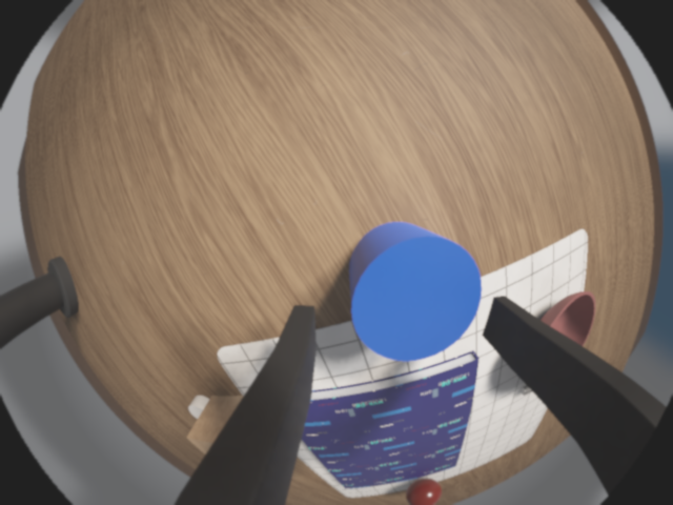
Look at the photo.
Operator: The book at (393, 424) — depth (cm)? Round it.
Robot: 15
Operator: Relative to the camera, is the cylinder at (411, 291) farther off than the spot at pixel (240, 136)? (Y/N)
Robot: N
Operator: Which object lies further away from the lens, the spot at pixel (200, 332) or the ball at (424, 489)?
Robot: ball at (424, 489)
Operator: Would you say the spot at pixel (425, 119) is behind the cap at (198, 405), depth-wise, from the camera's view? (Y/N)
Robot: N
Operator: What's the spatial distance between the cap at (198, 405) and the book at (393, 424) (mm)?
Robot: 187
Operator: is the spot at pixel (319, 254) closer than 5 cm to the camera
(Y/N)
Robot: N
